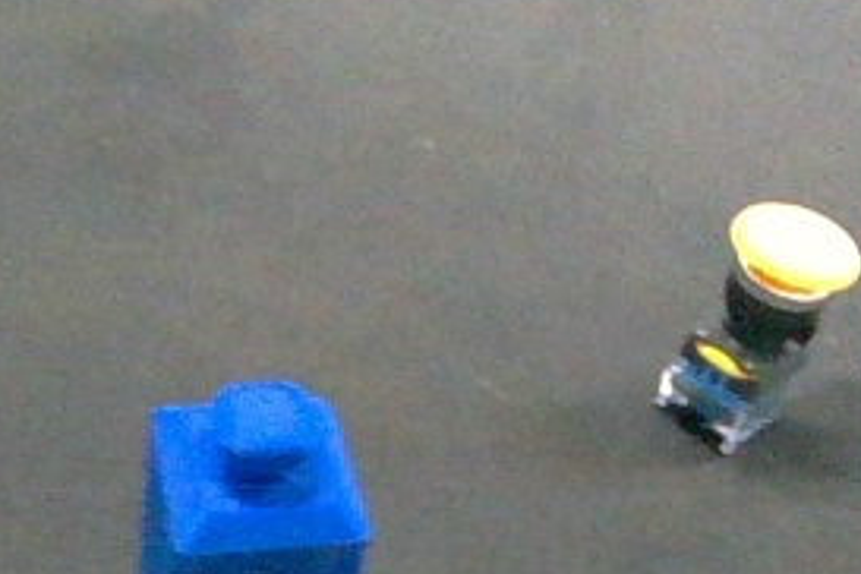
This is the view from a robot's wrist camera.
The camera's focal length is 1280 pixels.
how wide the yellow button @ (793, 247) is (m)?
0.040 m.
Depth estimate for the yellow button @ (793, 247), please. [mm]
389 mm.
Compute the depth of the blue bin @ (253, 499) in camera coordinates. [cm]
29.1 cm.
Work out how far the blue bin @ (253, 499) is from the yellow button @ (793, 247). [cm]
20.0 cm.
